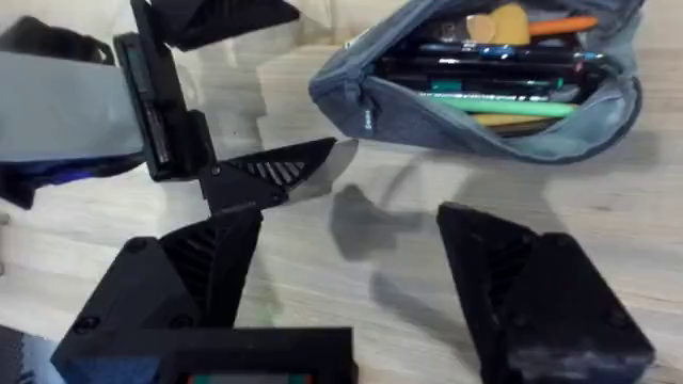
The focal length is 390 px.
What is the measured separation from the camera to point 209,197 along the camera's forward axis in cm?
27.6

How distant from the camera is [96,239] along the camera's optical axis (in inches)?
17.90

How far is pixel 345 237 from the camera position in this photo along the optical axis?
36.2 cm

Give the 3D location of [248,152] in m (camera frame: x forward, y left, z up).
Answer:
(0.388, 0.097, 0.034)

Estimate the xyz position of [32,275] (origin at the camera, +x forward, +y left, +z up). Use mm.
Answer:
(490, 394, -112)

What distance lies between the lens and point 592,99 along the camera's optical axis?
0.871ft

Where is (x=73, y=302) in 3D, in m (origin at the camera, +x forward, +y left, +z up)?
(0.472, 0.331, -0.141)

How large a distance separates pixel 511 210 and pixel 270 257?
226 mm

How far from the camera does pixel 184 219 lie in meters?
0.42

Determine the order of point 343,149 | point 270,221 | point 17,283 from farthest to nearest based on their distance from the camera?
point 17,283 > point 270,221 > point 343,149

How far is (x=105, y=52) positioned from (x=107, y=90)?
108mm

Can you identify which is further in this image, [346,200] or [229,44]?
[229,44]

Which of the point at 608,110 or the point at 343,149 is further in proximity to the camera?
the point at 343,149

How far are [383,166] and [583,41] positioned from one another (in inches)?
7.01

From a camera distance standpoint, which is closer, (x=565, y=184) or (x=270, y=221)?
(x=565, y=184)

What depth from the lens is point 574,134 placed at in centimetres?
24.6

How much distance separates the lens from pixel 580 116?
0.26 m

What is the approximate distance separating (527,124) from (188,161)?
0.25m

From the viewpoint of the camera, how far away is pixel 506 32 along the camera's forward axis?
28.2 centimetres

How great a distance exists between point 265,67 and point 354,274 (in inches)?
8.49

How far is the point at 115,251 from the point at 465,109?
1.344 ft

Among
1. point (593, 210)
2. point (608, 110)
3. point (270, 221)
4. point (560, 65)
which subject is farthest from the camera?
point (270, 221)

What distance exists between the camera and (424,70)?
0.29 meters
